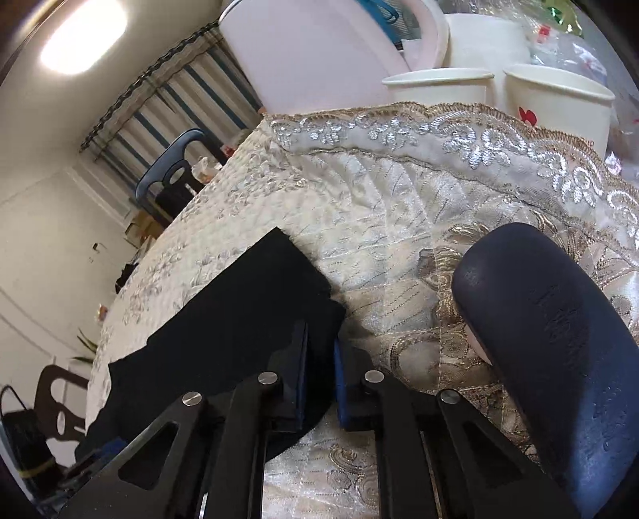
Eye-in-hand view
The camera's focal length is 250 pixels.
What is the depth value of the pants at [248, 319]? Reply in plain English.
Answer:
7 inches or so.
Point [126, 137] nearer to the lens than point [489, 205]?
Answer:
No
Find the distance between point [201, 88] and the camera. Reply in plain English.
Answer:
Somewhere near 113 inches.
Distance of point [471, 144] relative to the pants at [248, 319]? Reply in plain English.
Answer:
About 8 inches.
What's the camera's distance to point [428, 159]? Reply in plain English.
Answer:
Roughly 5 inches from the viewpoint.
